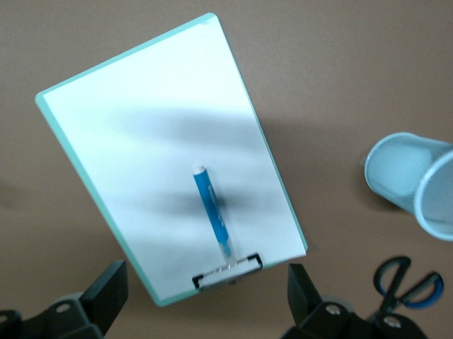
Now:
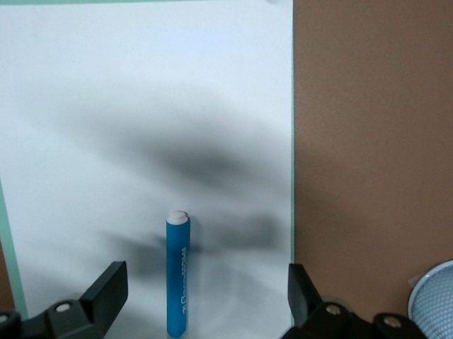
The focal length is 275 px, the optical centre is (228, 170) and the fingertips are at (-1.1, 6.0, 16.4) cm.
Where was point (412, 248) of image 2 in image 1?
[353, 141]
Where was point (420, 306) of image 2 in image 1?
[372, 176]
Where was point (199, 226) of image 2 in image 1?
[213, 171]
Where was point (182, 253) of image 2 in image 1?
[208, 189]
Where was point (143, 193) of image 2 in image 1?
[173, 160]
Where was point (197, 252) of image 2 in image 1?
[217, 187]
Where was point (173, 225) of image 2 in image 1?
[197, 175]
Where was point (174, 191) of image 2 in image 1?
[191, 155]
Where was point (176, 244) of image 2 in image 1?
[203, 185]
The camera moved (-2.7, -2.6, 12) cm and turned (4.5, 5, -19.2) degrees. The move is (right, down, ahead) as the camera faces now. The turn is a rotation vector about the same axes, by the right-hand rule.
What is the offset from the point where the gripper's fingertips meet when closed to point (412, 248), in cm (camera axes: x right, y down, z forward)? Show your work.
Same point in image 1: (353, 141)
Lens distortion: small
With the camera's turn undone = (353, 141) rotated by (-4.5, -5, 19.2) degrees = (324, 200)
Parallax in x = 324 - 412 = -88 px
Pixels from centre = 324 - 228 = 96 px
Depth = (focal length · move right - pixels from centre · move ahead) / parallax = (275 · (-2.7) - 96 · 12) / (-88) = (-742.5 - 1152) / (-88) = -1894.5 / (-88) = 21.5 cm
Right of the camera ≈ 14.6 cm
Down from the camera ≈ 6.2 cm
From the fingertips = (right, down, depth) - fingertips = (14.6, 6.2, 21.5) - (-1.1, 6.0, 16.4) = (15.7, 0.2, 5.1) cm
Between the fingers? no
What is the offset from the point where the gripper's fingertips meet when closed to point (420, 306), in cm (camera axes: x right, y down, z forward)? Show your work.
Same point in image 1: (372, 176)
Lens distortion: small
With the camera's turn undone = (372, 176) rotated by (-4.5, -5, 19.2) degrees = (331, 239)
Parallax in x = 331 - 420 = -89 px
Pixels from centre = 331 - 228 = 103 px
Depth = (focal length · move right - pixels from centre · move ahead) / parallax = (275 · (-2.7) - 103 · 12) / (-89) = (-742.5 - 1236) / (-89) = -1978.5 / (-89) = 22.2 cm
Right of the camera ≈ 15.7 cm
Down from the camera ≈ 11.2 cm
From the fingertips = (right, down, depth) - fingertips = (15.7, 11.2, 22.2) - (-1.1, 6.0, 16.4) = (16.8, 5.2, 5.8) cm
Between the fingers? no
